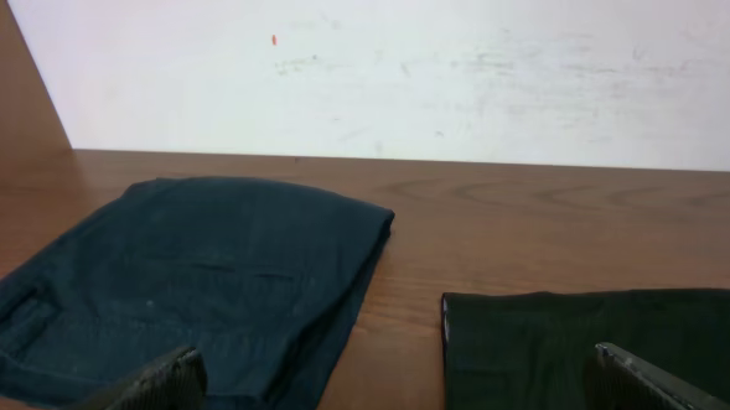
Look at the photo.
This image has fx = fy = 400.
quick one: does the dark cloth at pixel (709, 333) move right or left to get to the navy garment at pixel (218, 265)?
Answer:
left
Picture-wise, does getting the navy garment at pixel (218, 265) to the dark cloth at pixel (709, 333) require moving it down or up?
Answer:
down
